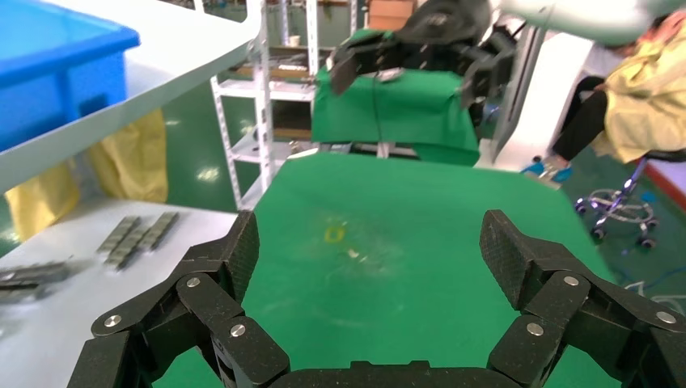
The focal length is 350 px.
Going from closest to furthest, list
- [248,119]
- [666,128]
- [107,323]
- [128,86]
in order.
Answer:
1. [107,323]
2. [128,86]
3. [666,128]
4. [248,119]

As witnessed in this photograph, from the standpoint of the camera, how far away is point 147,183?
83.2cm

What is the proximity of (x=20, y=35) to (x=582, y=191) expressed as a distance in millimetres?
2724

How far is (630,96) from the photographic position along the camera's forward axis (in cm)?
157.9

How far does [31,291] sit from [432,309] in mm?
642

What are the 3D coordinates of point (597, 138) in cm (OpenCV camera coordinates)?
(127.3, -30.0, 175.2)

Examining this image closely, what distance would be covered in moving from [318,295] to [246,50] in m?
0.401

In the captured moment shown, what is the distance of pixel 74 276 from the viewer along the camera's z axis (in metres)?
0.619

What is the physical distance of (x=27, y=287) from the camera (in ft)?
1.896

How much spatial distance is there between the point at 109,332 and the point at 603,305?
13.6cm

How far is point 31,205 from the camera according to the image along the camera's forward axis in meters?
0.714

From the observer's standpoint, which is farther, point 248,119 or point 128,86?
point 248,119

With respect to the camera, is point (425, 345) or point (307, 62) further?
point (307, 62)

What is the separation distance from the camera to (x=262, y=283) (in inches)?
19.71

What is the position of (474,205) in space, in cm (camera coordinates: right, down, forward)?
(25.7, 1.5, 69.3)

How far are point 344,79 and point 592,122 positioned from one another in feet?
5.979

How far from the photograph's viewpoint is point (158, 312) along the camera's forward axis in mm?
99

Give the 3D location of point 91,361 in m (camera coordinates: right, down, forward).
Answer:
(-0.058, 0.038, 0.080)

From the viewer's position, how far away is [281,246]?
1.855ft

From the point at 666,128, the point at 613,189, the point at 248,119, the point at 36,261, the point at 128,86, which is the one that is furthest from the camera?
the point at 248,119

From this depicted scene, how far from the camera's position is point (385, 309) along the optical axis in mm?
478

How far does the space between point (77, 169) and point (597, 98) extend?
6.575 feet

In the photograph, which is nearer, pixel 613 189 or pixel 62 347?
pixel 62 347
